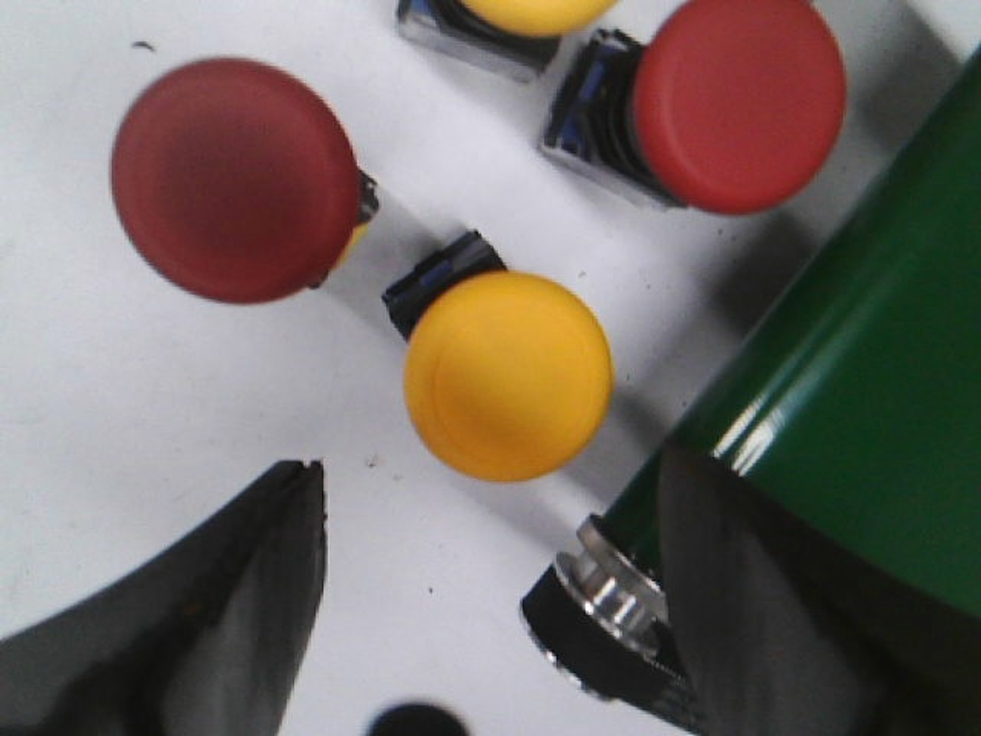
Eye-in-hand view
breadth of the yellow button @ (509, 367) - 3.7 cm
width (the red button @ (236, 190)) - 3.8 cm
